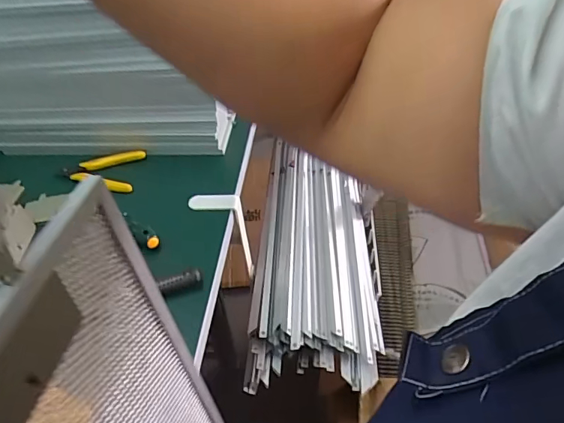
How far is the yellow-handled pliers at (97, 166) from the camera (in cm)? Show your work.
Edges: (62, 172), (147, 155)
True size across the view ≈ 11.8 cm
Size in pixels = √((147 − 62)² + (172 − 155)²) = 87 px
Focal length ≈ 450 px
Depth = focal length × true size ÷ size in pixels = 450 × 11.8 ÷ 87 = 61.0 cm
